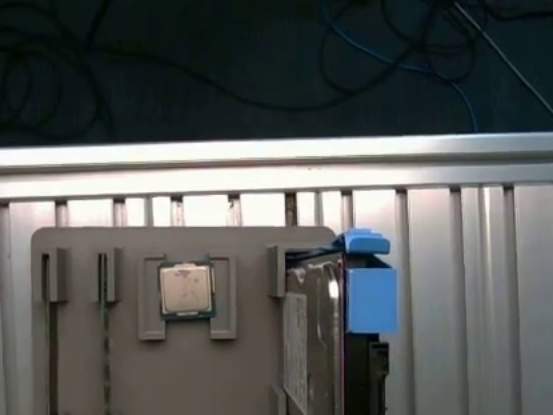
For my lab report, what is the width of the processor chip?

3.5 centimetres wide.

depth of the processor chip

It's roughly 34.8 centimetres from the lens.

